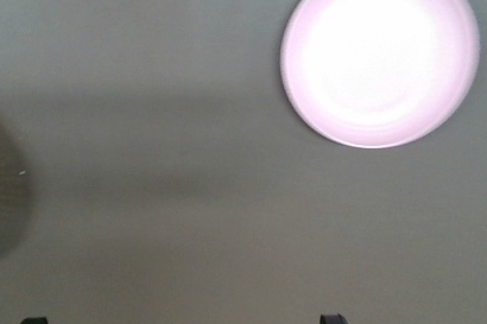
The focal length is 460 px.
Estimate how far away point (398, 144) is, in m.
0.504
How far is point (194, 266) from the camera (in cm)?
59.3
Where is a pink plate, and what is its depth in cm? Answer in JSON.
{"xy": [380, 48], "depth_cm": 49.2}
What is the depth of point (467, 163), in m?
0.521
